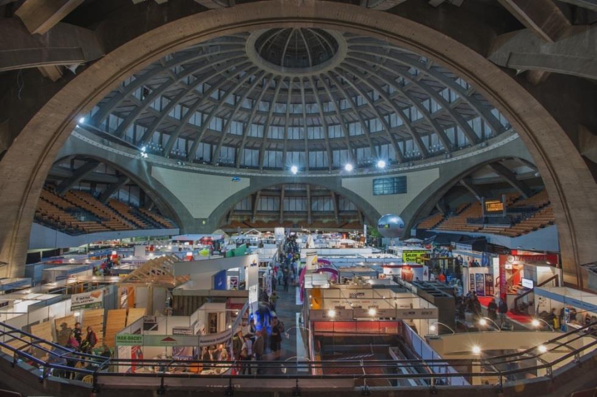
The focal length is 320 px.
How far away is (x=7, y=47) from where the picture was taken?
7535 millimetres

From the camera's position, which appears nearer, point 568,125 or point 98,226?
point 568,125

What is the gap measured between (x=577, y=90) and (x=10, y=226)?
21564mm

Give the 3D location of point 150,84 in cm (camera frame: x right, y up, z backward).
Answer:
(-1347, 1032, -2950)

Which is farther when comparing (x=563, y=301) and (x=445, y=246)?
(x=445, y=246)

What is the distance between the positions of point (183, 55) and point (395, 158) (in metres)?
26.6

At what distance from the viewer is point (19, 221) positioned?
13211mm

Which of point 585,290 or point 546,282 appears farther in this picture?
point 546,282

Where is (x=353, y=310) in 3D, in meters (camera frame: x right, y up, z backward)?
(1.85, -3.82, -11.03)

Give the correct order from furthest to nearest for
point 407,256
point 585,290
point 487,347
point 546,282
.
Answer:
point 407,256 → point 546,282 → point 585,290 → point 487,347

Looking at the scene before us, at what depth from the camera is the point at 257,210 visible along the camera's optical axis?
50.4 metres

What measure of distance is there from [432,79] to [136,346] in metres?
30.0

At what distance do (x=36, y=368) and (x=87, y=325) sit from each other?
19.7ft

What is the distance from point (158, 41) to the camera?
10.7m

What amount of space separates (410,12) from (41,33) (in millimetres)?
10130

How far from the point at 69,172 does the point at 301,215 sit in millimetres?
30323

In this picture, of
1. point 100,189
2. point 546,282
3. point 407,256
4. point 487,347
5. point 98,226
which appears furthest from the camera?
point 100,189

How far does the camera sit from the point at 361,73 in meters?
30.4

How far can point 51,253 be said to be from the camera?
82.6ft

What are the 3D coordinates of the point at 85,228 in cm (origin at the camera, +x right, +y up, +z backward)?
(-1735, -241, -2647)

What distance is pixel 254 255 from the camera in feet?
58.5

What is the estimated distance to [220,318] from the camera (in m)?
10.8

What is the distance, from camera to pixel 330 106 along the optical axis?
3906 centimetres
